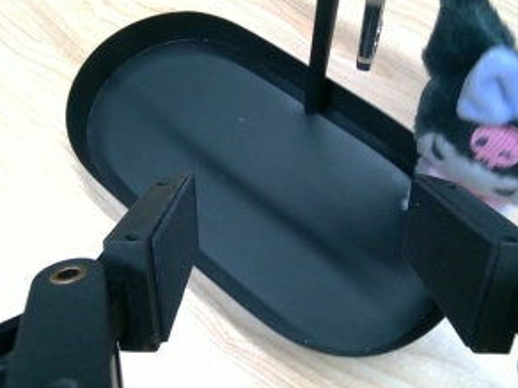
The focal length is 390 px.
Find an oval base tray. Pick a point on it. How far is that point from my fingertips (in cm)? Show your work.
Where the fingertips would meet: pixel (301, 210), depth ~ 11.2 cm
Oval base tray: pixel (187, 105), depth ~ 29.7 cm
Ahead = object depth - fingertip depth = 29.7 - 11.2 = 18.5 cm
Right of the fingertips ~ -7.3 cm
Down from the fingertips ~ -7.0 cm
Distance = sqrt(ahead**2 + right**2 + down**2) = sqrt(18.5**2 + (-7.3)**2 + (-7.0)**2) = 21.1 cm
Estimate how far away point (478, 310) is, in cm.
7.2
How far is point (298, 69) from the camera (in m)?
0.281
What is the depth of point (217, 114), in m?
0.293
